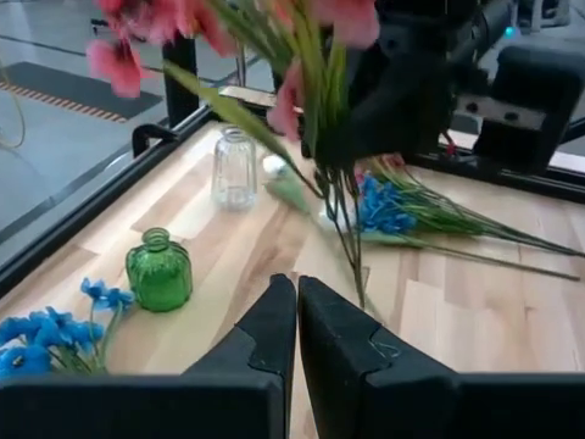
I need the actual distance from the point at (x=22, y=146) to the point at (x=315, y=71), not the on-screen one. Roughly is fine.
=> 2.62 m
Range to the point at (x=22, y=146)? Roughly is fine.
=> 2.20 m
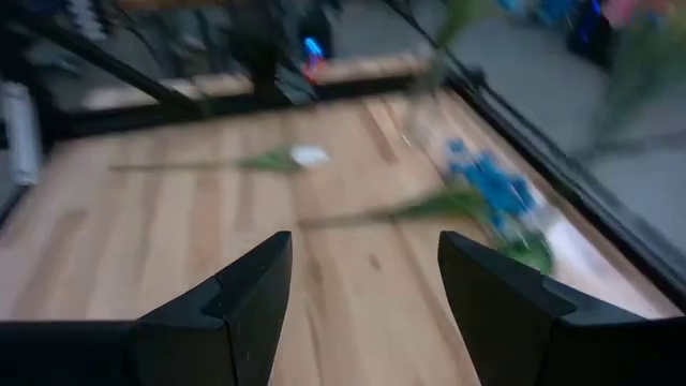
I need the actual distance from the point at (x=27, y=40) to the point at (x=669, y=314), not the on-screen one. Roughly is fine.
=> 0.87 m
Range to the point at (x=27, y=40)? Roughly is fine.
=> 0.51 m
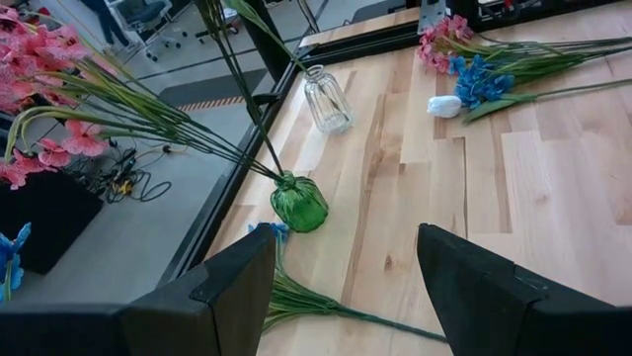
I need the actual distance from the point at (x=536, y=25) to the point at (x=266, y=78), not the on-screen one. Roughly is fine.
=> 2.53 m
Range to the point at (x=266, y=78)? Roughly is fine.
=> 2.84 m
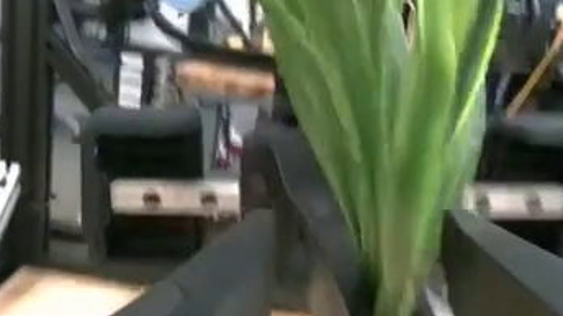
I need the actual distance from the point at (x=156, y=259) to the point at (x=200, y=220), not the on-screen one. Roughly is fine.
=> 0.02 m
Range to the point at (x=156, y=259)? Roughly is fine.
=> 0.21 m
